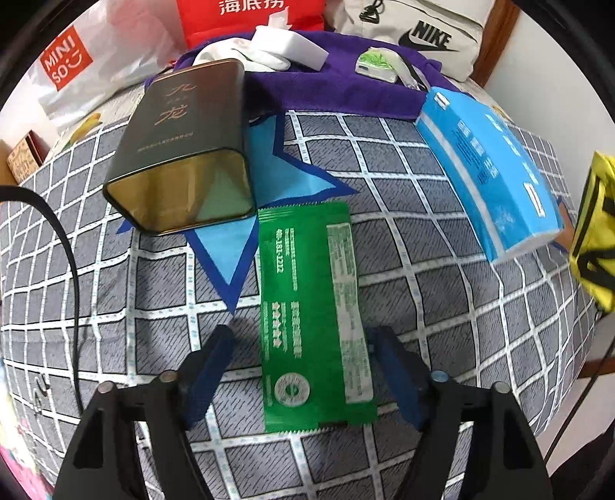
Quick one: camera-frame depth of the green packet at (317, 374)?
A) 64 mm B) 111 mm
B)
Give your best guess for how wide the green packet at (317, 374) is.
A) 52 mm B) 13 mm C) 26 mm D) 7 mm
A)
